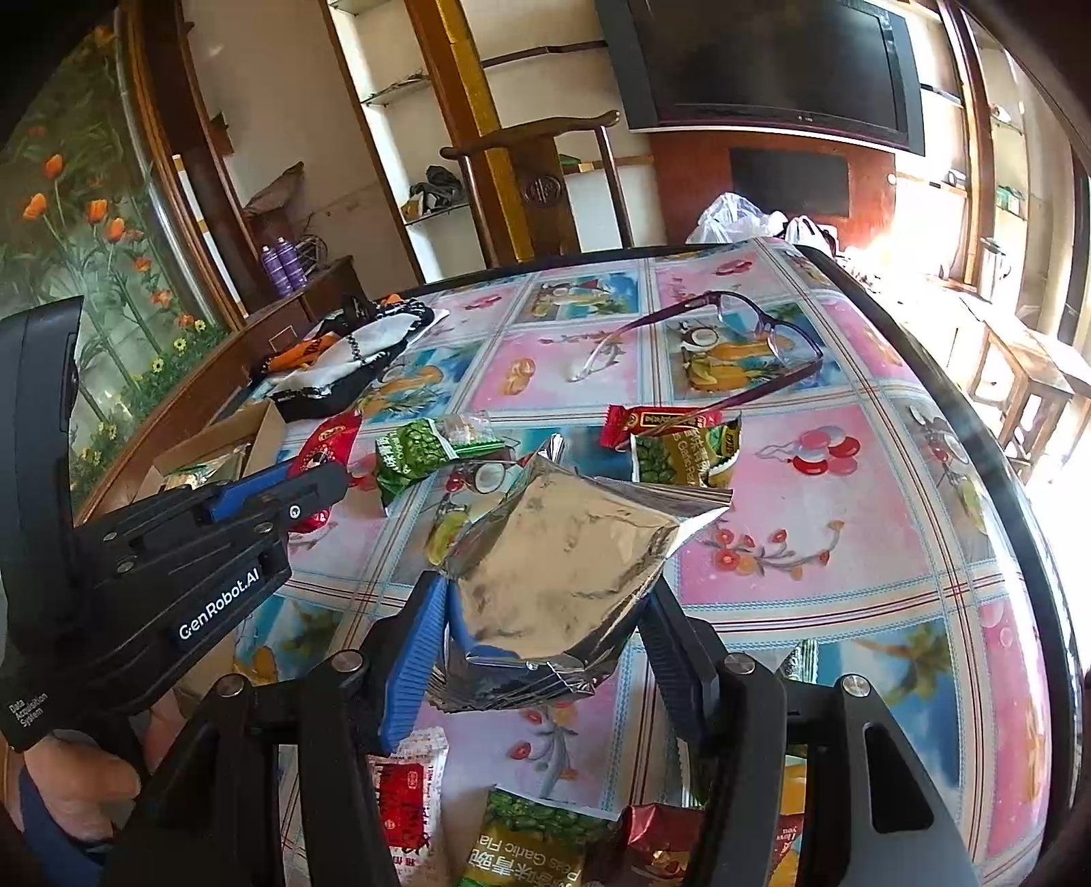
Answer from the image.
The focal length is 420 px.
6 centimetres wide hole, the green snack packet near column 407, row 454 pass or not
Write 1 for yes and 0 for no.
1

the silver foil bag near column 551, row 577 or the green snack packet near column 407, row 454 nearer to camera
the silver foil bag

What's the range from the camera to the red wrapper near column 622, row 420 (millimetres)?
roughly 242 millimetres

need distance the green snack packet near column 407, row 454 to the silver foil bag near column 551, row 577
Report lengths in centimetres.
roughly 16.5 centimetres

